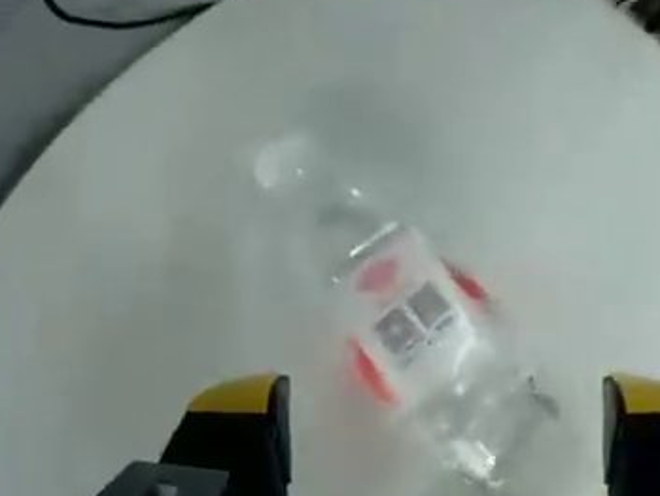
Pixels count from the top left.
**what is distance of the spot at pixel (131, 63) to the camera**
22.8 centimeters.

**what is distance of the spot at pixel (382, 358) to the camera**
12.4 centimeters.

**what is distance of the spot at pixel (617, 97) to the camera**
23.1 centimeters.

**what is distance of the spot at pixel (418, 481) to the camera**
15.4 centimeters.

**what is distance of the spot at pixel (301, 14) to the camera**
23.6 centimeters.

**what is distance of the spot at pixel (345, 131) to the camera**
20.8 centimeters.

